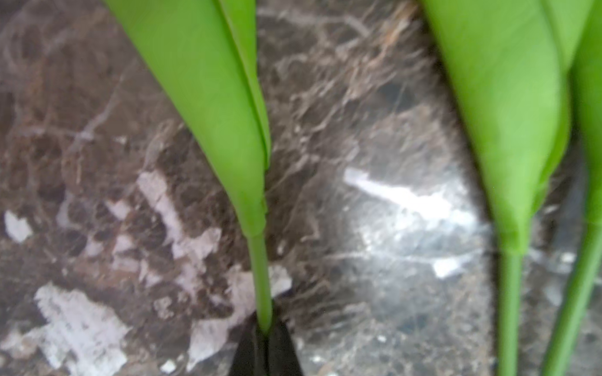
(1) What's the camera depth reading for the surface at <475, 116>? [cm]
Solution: 7.4
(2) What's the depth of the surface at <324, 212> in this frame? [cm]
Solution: 8.6
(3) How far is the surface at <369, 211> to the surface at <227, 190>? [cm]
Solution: 4.1
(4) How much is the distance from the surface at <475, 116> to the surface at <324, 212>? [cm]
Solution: 4.3
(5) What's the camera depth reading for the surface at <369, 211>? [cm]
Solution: 8.7
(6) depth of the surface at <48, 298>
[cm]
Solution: 8.8
